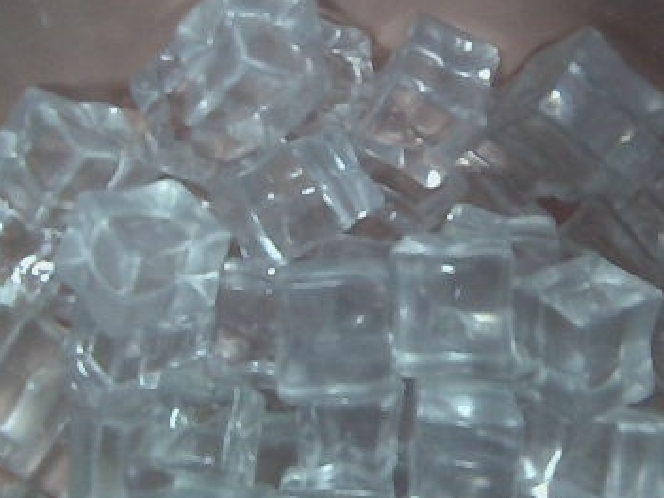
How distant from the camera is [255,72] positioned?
160 mm

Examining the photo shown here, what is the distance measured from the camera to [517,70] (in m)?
0.162

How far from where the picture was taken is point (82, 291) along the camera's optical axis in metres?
0.176

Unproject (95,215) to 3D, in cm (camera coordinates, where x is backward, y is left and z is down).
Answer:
(-17.5, 4.6, -0.7)

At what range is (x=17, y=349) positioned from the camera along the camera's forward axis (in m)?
0.189

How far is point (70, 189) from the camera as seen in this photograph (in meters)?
0.176

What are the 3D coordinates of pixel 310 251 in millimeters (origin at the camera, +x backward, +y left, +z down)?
(-174, 4, 0)

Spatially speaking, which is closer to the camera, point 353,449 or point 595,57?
point 595,57

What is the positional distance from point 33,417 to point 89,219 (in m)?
0.047

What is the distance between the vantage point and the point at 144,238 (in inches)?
6.87

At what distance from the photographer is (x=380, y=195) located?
17.7 centimetres

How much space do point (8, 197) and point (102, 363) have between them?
0.124 ft

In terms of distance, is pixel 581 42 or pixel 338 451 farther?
pixel 338 451

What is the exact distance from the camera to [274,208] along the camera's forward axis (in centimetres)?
17.3

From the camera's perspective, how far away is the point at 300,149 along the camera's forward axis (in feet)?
0.548

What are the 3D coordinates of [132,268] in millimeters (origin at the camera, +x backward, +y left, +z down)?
(-173, 38, 4)

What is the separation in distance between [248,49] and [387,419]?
74 millimetres

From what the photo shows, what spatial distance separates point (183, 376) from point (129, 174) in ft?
0.137

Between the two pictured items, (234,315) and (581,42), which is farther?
(234,315)

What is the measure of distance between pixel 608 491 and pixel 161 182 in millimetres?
105
